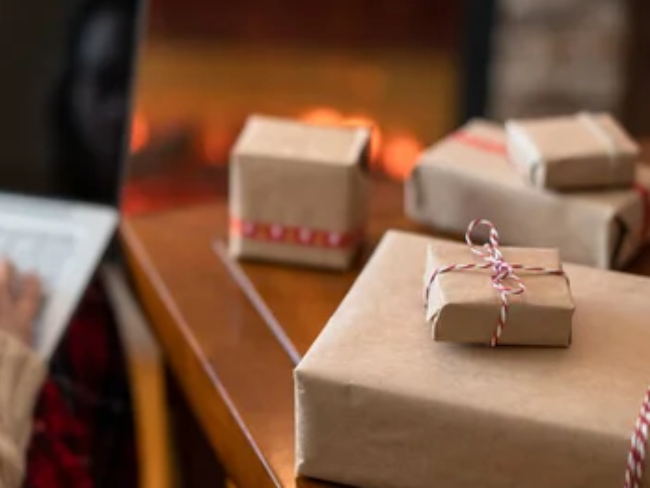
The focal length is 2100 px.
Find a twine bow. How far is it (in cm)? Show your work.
Pixel: (498, 272)
Edge pixels: (466, 239), (524, 293)
Span in the image = √((524 − 466)² + (293 − 239)²) = 79 px
Physical span ≈ 4.9 cm
Distance from the camera = focal length × physical span / span in the image = 2100 × 4.9 / 79 = 130.3 cm
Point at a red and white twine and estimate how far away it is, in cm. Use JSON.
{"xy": [649, 418], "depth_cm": 122.5}
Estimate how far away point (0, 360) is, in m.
1.500
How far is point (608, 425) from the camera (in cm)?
122.5
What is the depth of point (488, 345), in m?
1.289
